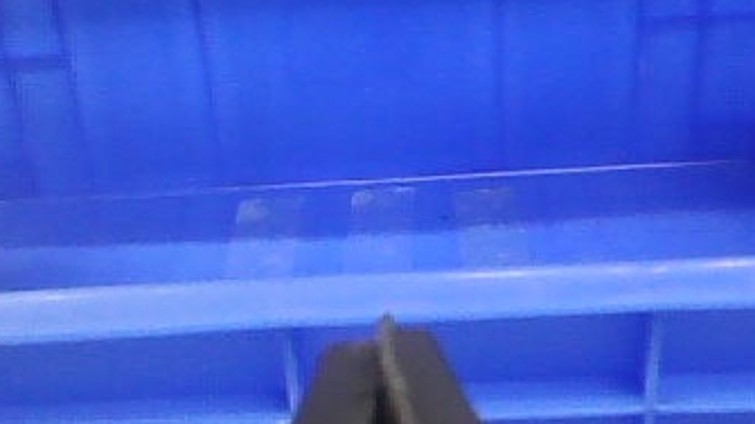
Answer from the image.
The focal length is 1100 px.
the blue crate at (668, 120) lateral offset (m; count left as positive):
-0.145
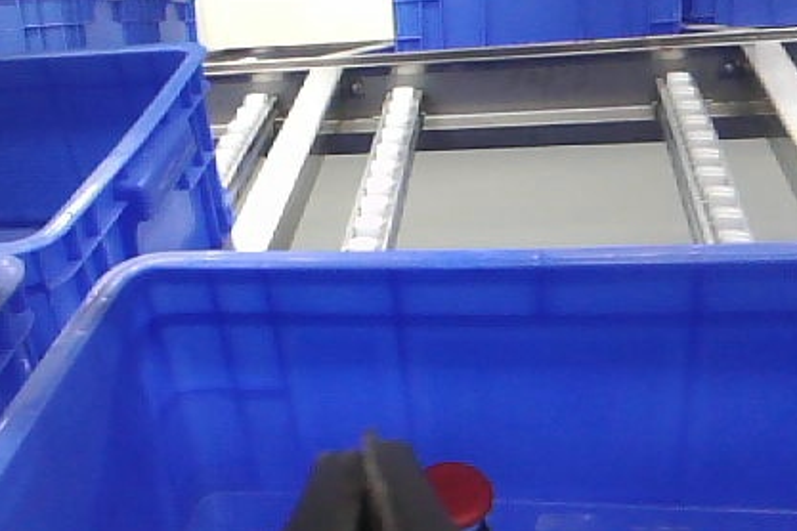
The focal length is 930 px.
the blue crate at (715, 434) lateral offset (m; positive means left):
-0.180
